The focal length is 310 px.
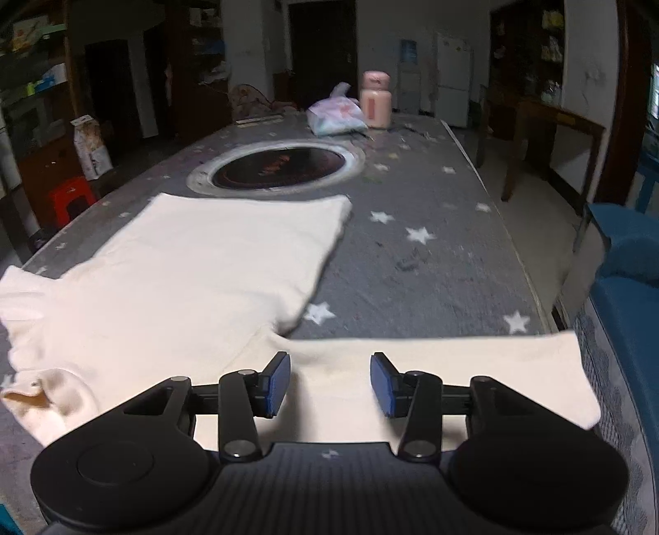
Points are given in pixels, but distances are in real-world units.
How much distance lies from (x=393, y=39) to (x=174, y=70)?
3.13 metres

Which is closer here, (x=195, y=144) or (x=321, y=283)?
(x=321, y=283)

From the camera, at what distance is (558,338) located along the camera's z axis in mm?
173

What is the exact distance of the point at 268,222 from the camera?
319 millimetres

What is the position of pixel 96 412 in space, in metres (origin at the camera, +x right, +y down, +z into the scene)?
(-0.156, 0.086, 0.148)

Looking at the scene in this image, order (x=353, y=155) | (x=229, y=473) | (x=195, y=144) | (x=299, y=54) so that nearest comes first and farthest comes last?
(x=229, y=473) < (x=353, y=155) < (x=195, y=144) < (x=299, y=54)

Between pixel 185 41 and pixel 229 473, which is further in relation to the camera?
pixel 185 41

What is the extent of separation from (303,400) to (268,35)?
4642 millimetres

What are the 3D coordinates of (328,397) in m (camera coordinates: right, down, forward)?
(0.000, 0.063, 0.164)

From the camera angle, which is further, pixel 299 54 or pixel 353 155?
pixel 299 54

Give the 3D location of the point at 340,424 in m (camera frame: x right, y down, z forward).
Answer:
(0.006, 0.075, 0.153)

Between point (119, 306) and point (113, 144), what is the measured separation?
479.2 centimetres

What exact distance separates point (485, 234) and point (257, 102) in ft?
13.69

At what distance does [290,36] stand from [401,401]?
5.24 metres

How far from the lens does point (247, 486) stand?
4.3cm

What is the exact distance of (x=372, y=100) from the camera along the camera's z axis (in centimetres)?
65.2

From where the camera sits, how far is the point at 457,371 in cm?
17.1

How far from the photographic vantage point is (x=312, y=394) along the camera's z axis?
0.543 feet

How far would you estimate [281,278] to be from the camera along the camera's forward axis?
247 mm

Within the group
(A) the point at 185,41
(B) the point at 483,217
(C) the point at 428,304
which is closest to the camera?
(C) the point at 428,304

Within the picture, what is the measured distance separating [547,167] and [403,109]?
2468 millimetres

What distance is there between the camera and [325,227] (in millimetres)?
298

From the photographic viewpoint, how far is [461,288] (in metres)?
0.24
